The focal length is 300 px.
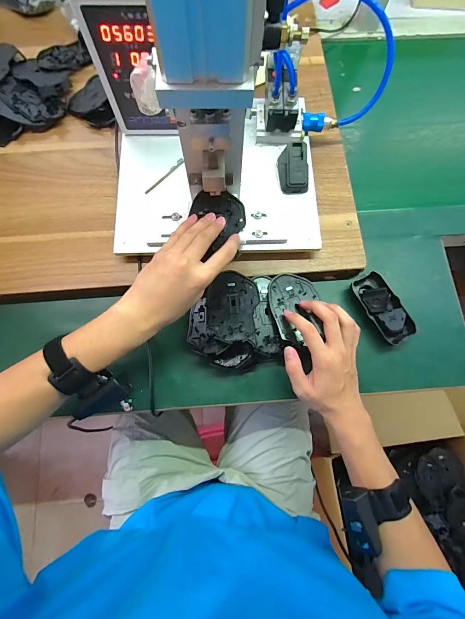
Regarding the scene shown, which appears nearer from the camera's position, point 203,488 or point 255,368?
point 255,368

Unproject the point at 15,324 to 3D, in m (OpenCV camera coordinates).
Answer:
(-0.347, 0.025, 0.484)

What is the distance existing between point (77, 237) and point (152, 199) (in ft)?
0.43

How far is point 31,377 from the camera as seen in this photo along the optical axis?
32.1cm

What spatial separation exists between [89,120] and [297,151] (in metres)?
0.36

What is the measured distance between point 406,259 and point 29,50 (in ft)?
2.51

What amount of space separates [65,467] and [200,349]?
1.00 m

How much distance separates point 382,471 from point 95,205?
567mm

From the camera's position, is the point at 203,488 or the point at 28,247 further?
the point at 203,488

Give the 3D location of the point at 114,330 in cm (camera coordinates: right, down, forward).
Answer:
(-13.2, 2.4, 33.6)

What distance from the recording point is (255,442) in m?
0.56

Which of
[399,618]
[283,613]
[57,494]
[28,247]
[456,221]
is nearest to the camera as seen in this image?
[283,613]

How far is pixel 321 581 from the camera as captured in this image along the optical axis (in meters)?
0.31

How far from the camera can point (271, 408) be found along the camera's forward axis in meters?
0.56

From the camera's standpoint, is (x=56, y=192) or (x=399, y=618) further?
(x=56, y=192)

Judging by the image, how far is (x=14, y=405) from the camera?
1.019 feet

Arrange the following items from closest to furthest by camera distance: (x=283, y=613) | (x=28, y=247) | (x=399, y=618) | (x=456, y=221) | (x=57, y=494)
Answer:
(x=283, y=613) → (x=399, y=618) → (x=28, y=247) → (x=456, y=221) → (x=57, y=494)

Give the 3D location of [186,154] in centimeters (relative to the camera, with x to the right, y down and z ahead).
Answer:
(-5.4, -18.3, 35.7)

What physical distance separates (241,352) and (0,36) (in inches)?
30.57

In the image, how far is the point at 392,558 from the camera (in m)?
0.36

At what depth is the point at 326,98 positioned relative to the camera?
0.54 metres

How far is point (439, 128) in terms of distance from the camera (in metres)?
0.57

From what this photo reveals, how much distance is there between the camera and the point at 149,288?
1.095 ft
